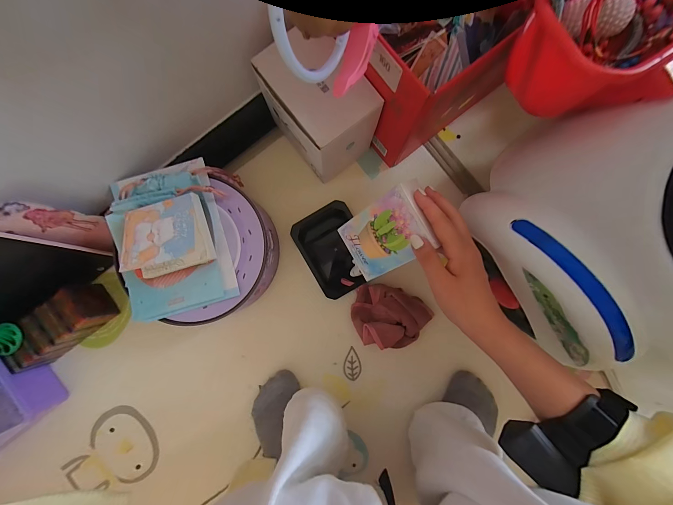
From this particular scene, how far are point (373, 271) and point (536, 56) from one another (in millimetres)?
253

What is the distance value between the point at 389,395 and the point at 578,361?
0.26 metres

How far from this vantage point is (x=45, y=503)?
0.598 feet

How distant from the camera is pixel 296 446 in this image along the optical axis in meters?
0.21

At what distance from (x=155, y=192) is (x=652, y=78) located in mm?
493

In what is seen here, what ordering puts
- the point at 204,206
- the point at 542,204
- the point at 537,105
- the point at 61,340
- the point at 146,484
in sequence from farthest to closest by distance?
the point at 146,484 > the point at 61,340 > the point at 204,206 > the point at 542,204 > the point at 537,105

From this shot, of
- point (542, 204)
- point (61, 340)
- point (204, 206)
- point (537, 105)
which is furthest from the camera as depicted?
point (61, 340)

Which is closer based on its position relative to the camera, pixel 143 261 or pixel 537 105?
pixel 537 105

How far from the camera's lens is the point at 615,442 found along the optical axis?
0.708 feet

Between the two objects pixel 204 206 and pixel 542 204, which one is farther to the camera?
pixel 204 206

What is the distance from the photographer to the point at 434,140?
0.48m

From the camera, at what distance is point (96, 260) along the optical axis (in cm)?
45.7

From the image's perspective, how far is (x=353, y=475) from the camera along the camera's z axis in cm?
45.1

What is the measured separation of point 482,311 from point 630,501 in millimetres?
158

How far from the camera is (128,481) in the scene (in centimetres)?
45.5

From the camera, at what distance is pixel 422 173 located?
0.48m

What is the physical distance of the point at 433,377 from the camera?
1.485ft

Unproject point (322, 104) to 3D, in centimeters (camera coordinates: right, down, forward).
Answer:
(-1.7, -17.6, 33.9)

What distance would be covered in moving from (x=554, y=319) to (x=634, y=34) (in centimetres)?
27.3

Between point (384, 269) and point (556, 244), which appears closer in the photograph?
point (556, 244)

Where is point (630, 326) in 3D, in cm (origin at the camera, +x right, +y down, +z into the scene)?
(26.8, 6.8, 26.0)

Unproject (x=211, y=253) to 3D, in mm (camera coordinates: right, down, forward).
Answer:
(-156, 1, 355)

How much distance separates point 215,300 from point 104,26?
29.7 centimetres
